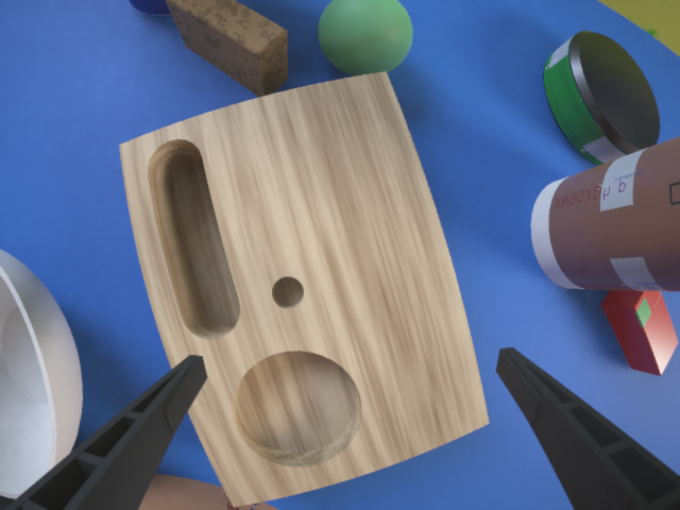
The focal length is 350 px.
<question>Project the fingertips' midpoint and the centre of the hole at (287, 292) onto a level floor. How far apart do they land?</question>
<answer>2.4 centimetres</answer>
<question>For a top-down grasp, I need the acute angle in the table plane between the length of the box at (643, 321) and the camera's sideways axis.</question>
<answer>49°</answer>
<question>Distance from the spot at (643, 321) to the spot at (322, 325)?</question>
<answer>17.8 centimetres</answer>
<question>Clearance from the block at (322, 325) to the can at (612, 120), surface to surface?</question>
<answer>11.0 centimetres</answer>
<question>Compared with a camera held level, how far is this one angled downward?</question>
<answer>82°</answer>
